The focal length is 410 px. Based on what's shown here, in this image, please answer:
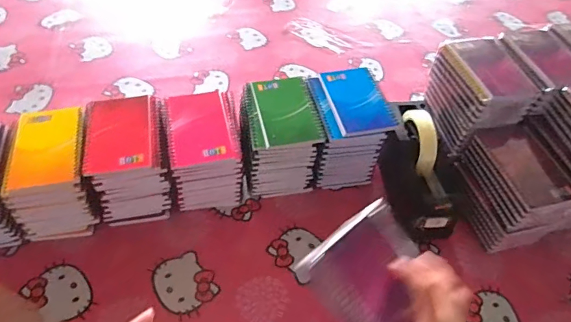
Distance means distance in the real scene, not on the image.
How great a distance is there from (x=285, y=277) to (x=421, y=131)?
27.9 cm

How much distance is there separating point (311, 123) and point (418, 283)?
0.263 m

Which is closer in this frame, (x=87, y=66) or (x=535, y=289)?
(x=535, y=289)

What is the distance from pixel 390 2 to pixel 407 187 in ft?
2.070

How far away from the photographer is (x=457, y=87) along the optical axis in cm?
60.3

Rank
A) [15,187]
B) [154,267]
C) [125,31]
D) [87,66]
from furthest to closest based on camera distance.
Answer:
1. [125,31]
2. [87,66]
3. [154,267]
4. [15,187]

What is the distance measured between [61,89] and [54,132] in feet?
0.822

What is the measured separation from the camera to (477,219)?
0.599 metres

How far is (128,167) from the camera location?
0.515m

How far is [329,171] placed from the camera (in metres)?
0.617

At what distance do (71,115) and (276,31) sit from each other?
496mm

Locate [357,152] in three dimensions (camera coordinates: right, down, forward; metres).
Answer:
(0.106, -0.012, 0.602)

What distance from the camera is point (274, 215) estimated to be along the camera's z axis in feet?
2.013

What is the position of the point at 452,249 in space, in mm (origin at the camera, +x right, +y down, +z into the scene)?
(244, 129, 596)

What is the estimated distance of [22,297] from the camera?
518mm

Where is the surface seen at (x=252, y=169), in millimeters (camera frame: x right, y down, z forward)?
(-47, 11, 575)

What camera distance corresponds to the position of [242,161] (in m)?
0.550

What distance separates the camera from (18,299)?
515 millimetres

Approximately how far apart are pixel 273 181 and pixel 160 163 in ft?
0.545

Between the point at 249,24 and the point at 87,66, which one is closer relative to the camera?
the point at 87,66

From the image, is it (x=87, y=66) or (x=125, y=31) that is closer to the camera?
(x=87, y=66)

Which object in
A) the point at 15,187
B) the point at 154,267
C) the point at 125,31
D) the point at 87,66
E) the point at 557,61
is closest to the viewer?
the point at 15,187

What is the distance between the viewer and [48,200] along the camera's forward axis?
513mm
